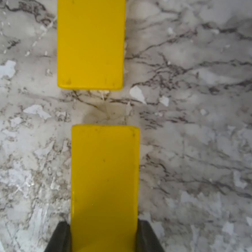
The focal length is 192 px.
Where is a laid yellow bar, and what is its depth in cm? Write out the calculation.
Location: (91, 23)
Opposite edges: (57, 22), (125, 22)
Apparent span = 125 - 57 = 68 px
True span ≈ 2.9 cm
Distance = focal length * true span / apparent span = 192 * 2.9 / 68 = 8.2 cm
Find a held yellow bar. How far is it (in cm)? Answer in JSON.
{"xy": [104, 175], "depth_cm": 7.8}
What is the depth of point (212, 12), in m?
0.091
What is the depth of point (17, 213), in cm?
11.0
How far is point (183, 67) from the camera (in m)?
0.094
